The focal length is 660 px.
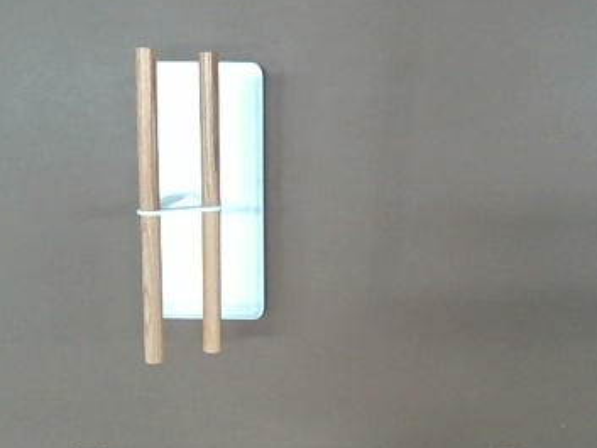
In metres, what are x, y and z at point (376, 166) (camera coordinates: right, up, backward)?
(0.074, 0.054, -0.620)

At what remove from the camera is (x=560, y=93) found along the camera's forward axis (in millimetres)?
600

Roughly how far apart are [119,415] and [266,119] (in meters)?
0.33

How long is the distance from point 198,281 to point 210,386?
0.404 feet

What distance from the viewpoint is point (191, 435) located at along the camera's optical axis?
664 mm

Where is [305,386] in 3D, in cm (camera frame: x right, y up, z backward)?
(0.7, -16.2, -65.0)

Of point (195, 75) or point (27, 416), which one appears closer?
point (195, 75)

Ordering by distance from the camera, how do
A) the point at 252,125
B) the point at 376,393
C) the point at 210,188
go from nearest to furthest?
the point at 210,188, the point at 252,125, the point at 376,393

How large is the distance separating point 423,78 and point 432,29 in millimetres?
45

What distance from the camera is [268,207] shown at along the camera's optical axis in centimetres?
63.1

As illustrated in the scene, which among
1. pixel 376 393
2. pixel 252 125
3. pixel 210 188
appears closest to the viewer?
pixel 210 188

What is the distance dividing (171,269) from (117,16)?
23.9cm

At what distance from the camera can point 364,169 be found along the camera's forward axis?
24.44 inches

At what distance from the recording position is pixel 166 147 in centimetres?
58.7

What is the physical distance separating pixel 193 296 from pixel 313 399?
0.16m

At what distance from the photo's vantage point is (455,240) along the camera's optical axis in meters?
0.62

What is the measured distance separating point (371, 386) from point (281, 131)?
26.5 cm

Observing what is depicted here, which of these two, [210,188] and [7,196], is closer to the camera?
[210,188]

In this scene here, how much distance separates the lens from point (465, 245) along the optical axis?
0.62 meters

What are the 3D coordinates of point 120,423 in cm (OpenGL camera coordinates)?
(-17.9, -20.2, -66.7)

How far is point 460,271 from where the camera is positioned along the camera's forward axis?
24.65 inches

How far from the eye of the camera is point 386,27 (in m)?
0.60
